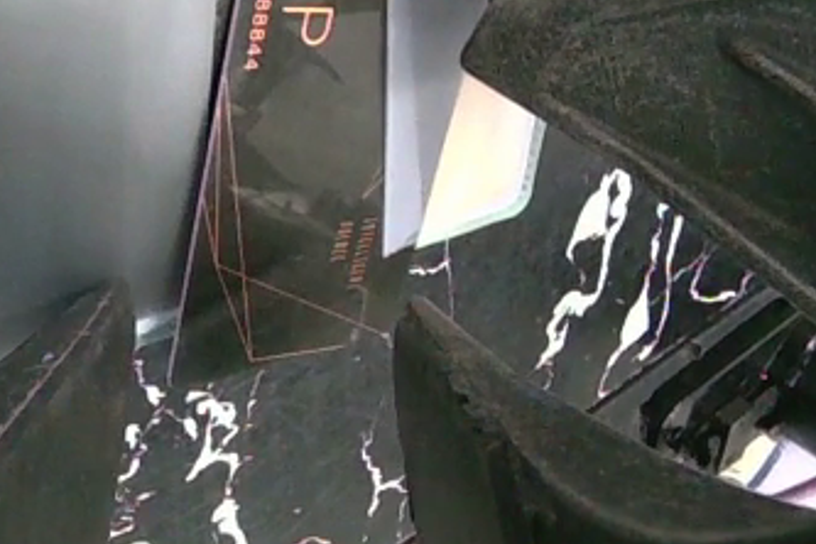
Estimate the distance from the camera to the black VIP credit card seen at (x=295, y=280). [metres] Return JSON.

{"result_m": 0.170}

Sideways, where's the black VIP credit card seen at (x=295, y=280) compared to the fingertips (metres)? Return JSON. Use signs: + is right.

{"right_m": 0.006}

